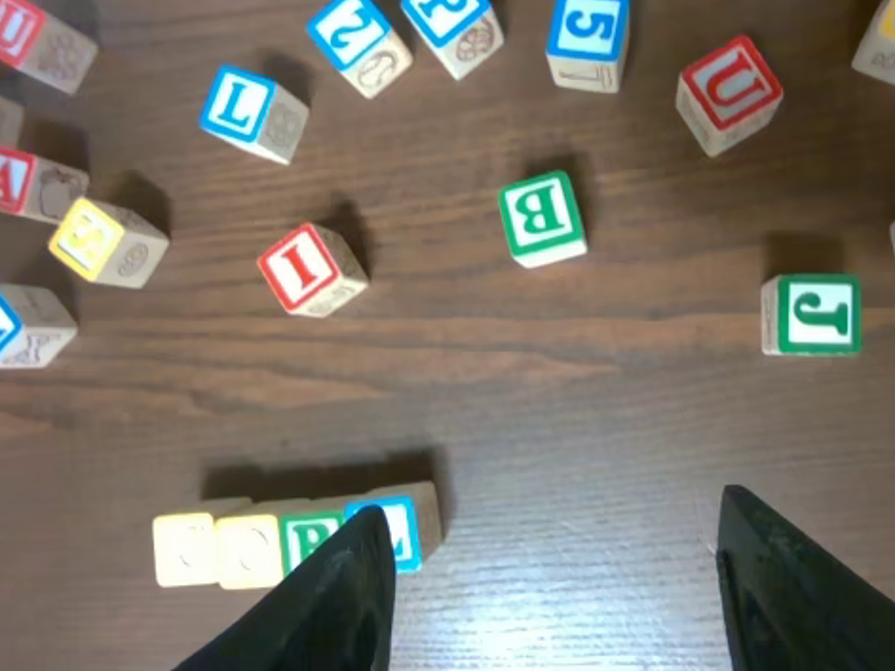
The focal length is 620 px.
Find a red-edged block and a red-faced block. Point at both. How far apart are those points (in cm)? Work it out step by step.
Red-edged block: pixel (308, 265), depth: about 26.4 cm
Red-faced block: pixel (730, 92), depth: about 24.1 cm
Gap in the image plane: about 18.6 cm
Depth gap = 26.4 - 24.1 = 2.3 cm
Distance = sqrt(gap in the image plane^2 + depth gap^2) = sqrt(18.6^2 + 2.3^2) = 18.7 cm
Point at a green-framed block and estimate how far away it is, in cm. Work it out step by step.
Position in the image: (540, 215)
Edge pixels: (506, 229), (578, 211)
Apparent span = sqrt((578 - 506)^2 + (229 - 211)^2) = 74 px
True span: about 3.0 cm
Distance from the camera = focal length * true span / apparent span = 620 * 3.0 / 74 = 25.1 cm
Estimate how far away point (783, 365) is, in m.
0.26
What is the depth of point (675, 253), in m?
0.27
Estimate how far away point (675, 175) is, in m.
0.27
